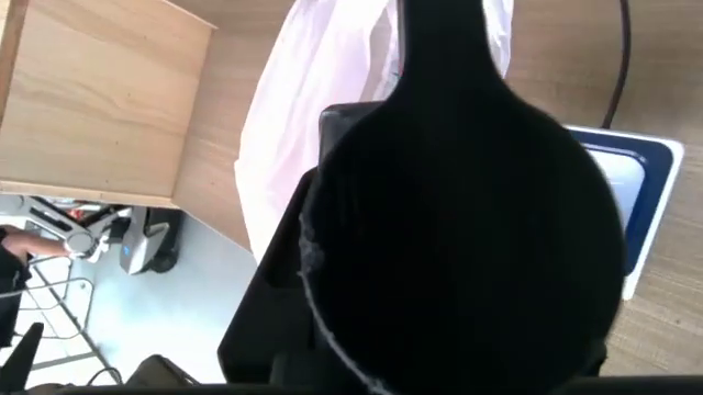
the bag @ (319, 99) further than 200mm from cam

yes

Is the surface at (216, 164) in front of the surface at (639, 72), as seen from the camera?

no

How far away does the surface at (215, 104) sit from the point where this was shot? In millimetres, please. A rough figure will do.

627mm

